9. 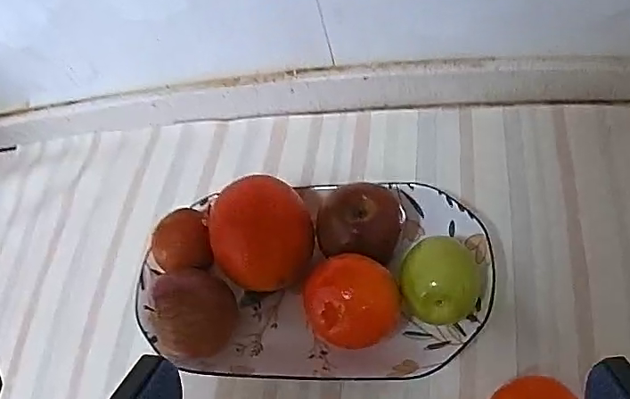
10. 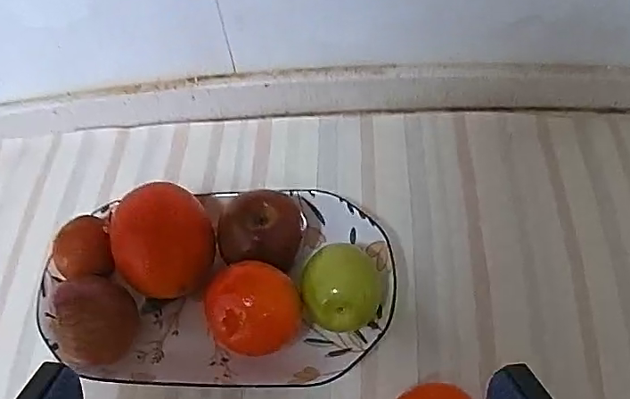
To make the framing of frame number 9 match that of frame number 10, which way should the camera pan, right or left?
right
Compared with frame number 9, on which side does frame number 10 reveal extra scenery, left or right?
right
